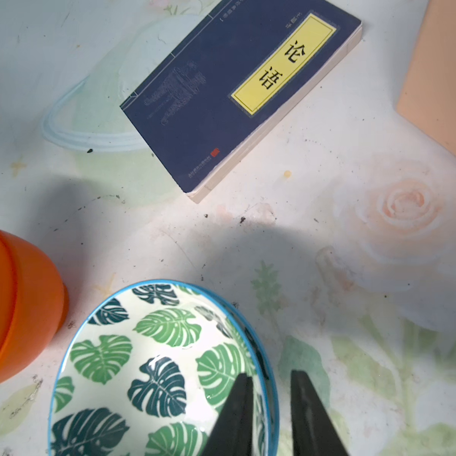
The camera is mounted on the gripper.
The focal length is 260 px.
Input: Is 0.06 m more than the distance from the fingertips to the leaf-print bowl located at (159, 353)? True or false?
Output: False.
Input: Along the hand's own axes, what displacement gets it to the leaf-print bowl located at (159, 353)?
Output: 0.068 m to the left, then 0.048 m down, then 0.052 m forward.
